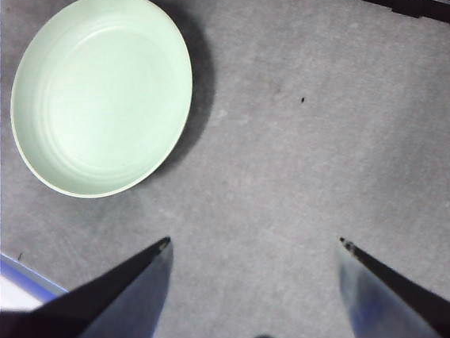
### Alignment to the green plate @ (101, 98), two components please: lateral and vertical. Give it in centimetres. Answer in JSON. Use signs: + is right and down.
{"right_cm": -16.1, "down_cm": -1.5}

